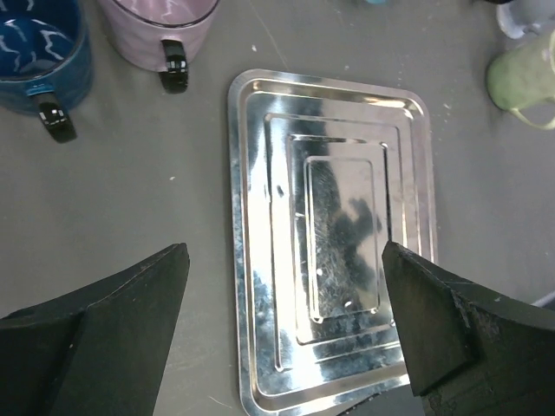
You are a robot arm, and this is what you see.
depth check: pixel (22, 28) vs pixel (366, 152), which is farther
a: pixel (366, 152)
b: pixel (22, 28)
a
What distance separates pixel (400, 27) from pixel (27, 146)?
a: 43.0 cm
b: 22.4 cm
a
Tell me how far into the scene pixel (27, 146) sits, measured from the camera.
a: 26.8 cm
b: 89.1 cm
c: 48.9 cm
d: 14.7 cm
a
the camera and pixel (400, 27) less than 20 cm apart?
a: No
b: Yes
a
